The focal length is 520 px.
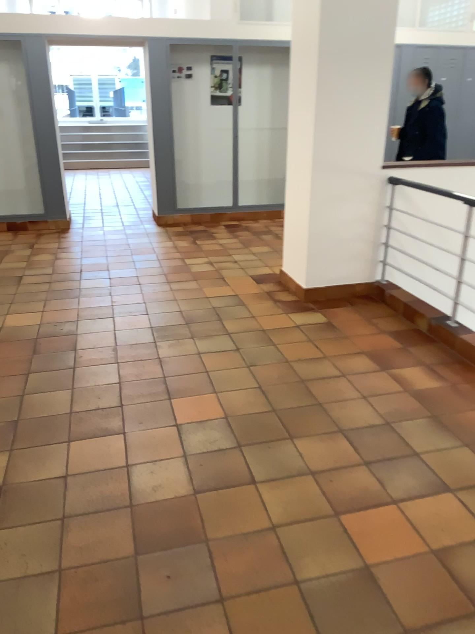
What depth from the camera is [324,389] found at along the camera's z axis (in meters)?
2.90

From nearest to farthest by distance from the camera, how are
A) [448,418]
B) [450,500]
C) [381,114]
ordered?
[450,500]
[448,418]
[381,114]

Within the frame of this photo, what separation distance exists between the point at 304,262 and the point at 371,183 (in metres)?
0.78

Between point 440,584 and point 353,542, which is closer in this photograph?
point 440,584

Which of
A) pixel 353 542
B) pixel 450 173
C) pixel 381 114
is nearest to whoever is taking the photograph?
pixel 353 542

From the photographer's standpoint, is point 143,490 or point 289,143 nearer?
point 143,490

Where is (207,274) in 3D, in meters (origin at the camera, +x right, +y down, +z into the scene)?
(-0.26, -0.32, 4.73)

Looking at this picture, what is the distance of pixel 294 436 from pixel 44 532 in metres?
1.15

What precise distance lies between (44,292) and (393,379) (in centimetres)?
288

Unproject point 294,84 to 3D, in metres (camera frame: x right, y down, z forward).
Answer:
(0.44, -1.70, 3.95)

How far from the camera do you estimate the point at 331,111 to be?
12.1 feet

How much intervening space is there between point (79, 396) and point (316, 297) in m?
2.09

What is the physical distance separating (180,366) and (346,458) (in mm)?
1197

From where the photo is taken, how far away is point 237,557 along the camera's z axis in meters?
1.82

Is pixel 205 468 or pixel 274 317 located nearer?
pixel 205 468

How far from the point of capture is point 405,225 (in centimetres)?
416

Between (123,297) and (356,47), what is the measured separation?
2.50m

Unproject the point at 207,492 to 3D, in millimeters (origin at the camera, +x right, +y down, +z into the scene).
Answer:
(-117, 742, 2131)

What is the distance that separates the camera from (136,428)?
8.36 feet

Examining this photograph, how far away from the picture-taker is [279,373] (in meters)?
3.06

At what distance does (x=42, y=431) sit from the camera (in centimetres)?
252

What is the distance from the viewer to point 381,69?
368cm

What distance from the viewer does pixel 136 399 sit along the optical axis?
280 cm
